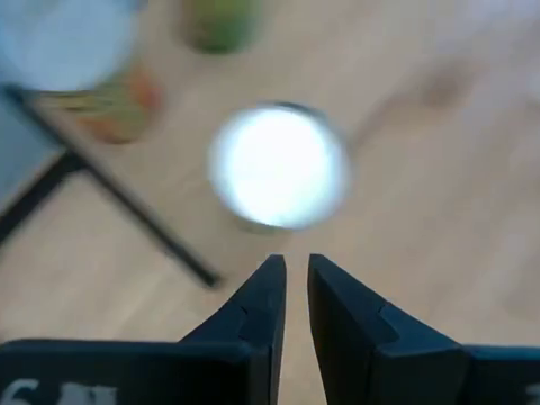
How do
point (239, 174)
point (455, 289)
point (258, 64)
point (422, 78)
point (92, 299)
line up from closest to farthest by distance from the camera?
1. point (239, 174)
2. point (258, 64)
3. point (92, 299)
4. point (455, 289)
5. point (422, 78)

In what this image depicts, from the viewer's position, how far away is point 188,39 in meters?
0.285

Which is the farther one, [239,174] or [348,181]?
[348,181]

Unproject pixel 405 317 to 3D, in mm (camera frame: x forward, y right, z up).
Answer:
(67, 25, -21)

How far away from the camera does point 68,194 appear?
40.4 centimetres

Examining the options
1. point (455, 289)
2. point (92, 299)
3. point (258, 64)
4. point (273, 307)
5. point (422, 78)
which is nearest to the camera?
point (273, 307)

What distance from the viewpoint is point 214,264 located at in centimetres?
26.9

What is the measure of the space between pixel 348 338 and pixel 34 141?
449mm

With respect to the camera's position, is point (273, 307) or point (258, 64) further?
point (258, 64)

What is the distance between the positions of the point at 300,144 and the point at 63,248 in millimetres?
335

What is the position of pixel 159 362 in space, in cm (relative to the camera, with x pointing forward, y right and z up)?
(3.5, -1.1, -1.5)

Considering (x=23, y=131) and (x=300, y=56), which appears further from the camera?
(x=23, y=131)

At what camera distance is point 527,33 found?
491mm

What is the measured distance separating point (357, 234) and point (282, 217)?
0.280m

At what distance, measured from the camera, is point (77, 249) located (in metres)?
0.399

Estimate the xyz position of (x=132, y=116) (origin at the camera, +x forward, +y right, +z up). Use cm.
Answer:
(24.7, -9.5, 5.9)

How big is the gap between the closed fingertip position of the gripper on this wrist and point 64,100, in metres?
0.161

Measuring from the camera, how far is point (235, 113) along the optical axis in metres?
0.284

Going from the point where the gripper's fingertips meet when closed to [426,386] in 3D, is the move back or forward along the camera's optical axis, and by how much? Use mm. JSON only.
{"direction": "back", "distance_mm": 66}

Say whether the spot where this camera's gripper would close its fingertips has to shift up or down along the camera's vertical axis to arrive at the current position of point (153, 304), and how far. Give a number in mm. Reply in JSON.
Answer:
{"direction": "down", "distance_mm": 93}

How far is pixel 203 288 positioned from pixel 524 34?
1.739ft

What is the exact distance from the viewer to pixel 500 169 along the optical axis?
0.464 metres

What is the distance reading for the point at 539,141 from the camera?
47.4 cm

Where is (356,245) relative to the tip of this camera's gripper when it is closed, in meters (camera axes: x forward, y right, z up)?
(0.323, 0.094, -0.031)

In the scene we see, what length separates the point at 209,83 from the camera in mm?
285

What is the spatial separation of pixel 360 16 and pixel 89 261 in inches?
14.43

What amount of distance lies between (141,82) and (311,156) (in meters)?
0.127
